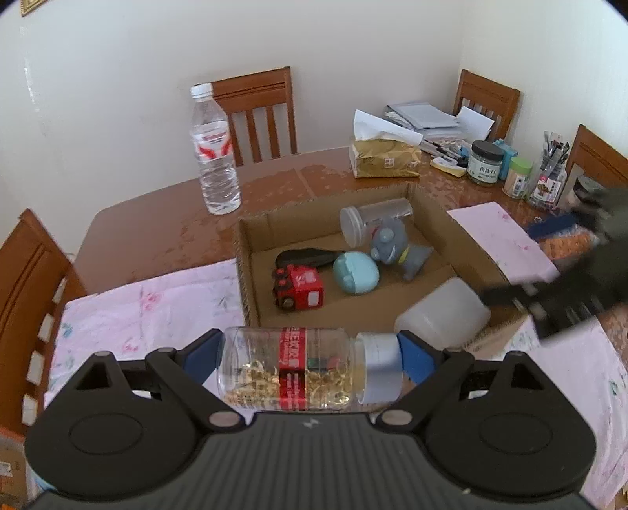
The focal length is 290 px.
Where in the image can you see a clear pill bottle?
(298, 368)

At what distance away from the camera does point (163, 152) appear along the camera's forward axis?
1071 millimetres

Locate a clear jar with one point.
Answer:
(372, 225)

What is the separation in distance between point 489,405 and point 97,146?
139.8cm

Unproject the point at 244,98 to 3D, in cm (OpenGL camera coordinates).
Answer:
(-25.9, 64.5, -98.9)

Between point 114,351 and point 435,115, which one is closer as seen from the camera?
point 114,351

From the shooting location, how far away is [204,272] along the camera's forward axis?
377 millimetres

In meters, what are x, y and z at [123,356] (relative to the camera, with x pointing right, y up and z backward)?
(-0.225, -0.112, -0.286)

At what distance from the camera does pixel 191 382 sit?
73mm

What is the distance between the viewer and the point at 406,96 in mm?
1218

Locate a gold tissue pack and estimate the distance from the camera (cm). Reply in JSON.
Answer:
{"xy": [386, 158], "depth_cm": 50.3}

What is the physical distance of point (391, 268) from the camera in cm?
34.7

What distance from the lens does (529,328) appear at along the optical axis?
278 millimetres

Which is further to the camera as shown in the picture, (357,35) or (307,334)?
(357,35)

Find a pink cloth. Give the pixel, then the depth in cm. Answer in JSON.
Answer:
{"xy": [156, 309], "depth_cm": 33.5}

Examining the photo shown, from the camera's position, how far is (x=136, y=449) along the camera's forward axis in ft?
0.141

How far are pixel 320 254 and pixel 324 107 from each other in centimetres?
105.7

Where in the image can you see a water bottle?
(214, 153)

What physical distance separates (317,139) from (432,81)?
695 millimetres

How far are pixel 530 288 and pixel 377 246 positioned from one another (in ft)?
0.683

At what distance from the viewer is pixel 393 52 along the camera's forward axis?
1.045 metres

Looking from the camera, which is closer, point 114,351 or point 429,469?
point 429,469

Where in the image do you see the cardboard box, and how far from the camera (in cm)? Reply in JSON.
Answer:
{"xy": [245, 283], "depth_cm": 27.7}
